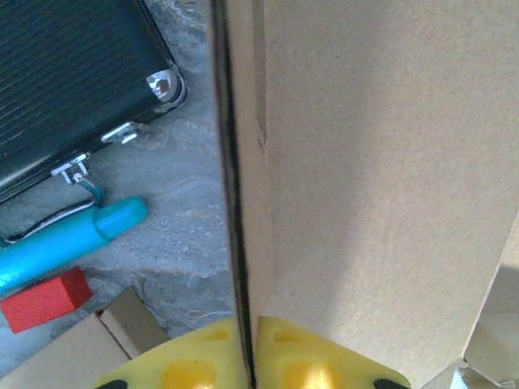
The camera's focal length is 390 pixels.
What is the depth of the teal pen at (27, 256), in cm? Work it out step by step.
Real span ≈ 3.3 cm
Endpoints: (20, 241), (38, 278)
Apparent span = √((38 − 20)² + (278 − 241)²) = 41 px
Depth = focal length × real span ÷ apparent span = 390 × 3.3 ÷ 41 = 31.4 cm
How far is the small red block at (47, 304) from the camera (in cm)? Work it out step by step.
Real span ≈ 3.1 cm
Endpoints: (38, 283), (54, 319)
Apparent span = √((54 − 38)² + (319 − 283)²) = 39 px
Depth = focal length × real span ÷ apparent span = 390 × 3.1 ÷ 39 = 31.0 cm
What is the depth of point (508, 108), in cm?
17.8
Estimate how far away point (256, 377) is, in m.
0.064
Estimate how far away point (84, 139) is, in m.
0.257
